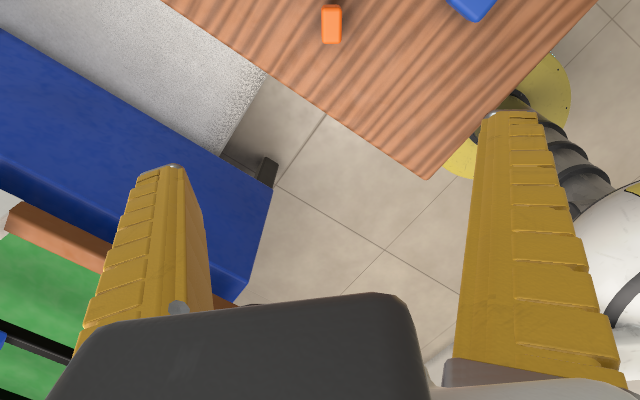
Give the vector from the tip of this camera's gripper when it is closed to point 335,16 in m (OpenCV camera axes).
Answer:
(0.018, -0.252, 0.399)

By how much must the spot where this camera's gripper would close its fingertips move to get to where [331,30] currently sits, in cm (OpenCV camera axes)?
(1.2, -23.6, 40.9)

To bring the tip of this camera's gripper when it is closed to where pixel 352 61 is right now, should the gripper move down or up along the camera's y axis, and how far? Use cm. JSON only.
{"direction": "up", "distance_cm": 21.4}

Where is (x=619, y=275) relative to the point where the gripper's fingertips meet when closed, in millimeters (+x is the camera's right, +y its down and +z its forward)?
(389, 113, 347)

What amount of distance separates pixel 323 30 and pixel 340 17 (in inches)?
1.19

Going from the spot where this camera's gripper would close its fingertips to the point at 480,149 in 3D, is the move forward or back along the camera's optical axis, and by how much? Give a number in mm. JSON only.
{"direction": "back", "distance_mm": 40}

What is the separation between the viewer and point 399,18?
0.612m

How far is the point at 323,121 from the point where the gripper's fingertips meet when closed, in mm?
1394

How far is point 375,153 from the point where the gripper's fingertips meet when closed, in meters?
1.452

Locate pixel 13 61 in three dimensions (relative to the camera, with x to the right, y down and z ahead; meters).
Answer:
(-0.859, -0.388, 1.099)

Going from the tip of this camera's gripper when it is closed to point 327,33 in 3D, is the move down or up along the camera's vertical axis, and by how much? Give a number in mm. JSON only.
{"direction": "up", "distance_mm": 232}

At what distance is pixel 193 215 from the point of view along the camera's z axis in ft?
0.480

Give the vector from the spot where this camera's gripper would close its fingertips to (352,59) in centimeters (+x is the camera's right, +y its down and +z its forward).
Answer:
(4.9, -21.7, 47.7)

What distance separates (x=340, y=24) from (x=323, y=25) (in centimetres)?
2.5

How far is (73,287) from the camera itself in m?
0.898

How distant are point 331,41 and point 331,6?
4.8cm

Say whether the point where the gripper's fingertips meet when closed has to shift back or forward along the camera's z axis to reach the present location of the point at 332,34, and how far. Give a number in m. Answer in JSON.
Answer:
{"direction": "forward", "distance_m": 0.412}

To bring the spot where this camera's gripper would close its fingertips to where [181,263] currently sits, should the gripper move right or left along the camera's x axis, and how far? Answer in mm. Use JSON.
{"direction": "left", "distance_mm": 42}

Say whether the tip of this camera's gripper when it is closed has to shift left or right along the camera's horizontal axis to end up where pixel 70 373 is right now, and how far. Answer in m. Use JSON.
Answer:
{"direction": "left", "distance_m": 0.026}

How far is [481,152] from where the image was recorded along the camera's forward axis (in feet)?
0.417
